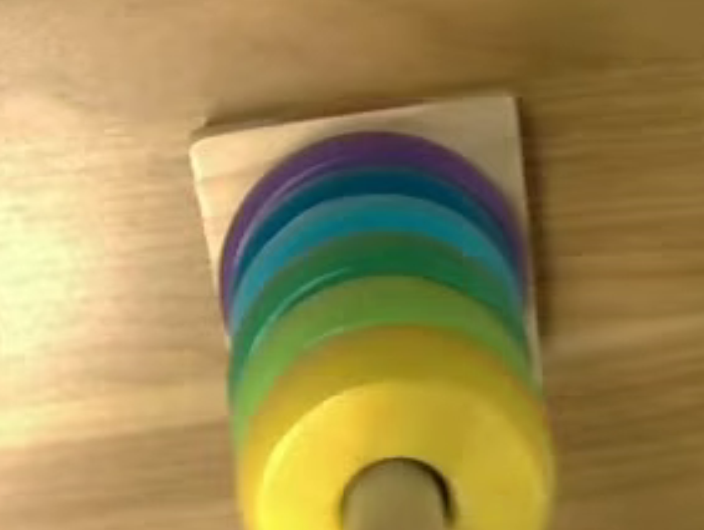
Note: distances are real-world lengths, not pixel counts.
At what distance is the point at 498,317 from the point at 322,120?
0.092 m

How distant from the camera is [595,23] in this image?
0.856 feet

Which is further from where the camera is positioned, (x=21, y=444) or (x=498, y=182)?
(x=21, y=444)

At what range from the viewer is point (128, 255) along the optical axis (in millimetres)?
277

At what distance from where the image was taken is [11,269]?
27.8 centimetres

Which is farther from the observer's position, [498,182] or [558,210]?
[558,210]

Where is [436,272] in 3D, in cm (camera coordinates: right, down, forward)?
(1.5, 0.1, 17.4)

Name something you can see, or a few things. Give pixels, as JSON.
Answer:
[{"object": "yellow ring", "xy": [297, 471]}]

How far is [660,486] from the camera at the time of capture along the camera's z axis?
0.993ft

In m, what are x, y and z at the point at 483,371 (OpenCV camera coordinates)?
(0.020, 0.016, 0.144)

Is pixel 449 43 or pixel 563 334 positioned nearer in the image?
pixel 449 43

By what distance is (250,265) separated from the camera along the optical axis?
8.49 inches

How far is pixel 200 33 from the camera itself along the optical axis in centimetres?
26.0

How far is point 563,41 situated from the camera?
26.2 centimetres

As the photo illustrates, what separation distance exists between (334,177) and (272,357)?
68 millimetres

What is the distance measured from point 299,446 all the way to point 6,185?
16.4 cm

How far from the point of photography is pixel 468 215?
0.215m

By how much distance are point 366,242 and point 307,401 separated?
4.8cm
